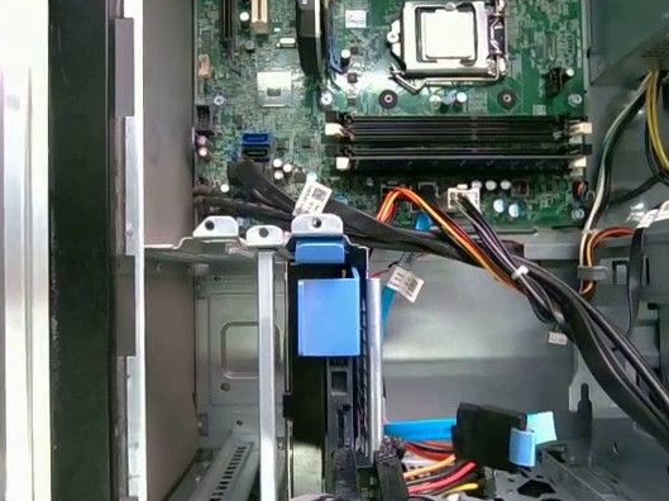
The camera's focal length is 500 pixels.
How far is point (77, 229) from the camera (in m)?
0.15
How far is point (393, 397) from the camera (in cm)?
32.5
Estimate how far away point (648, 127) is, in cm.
29.3
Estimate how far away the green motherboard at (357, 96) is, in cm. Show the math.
Physical span: about 24.2 cm
Endpoints: (196, 96), (584, 96)
Span in the image = 584 - 196 = 388 px
Distance from the camera = focal length * physical span / span in the image = 500 * 24.2 / 388 = 31.2 cm
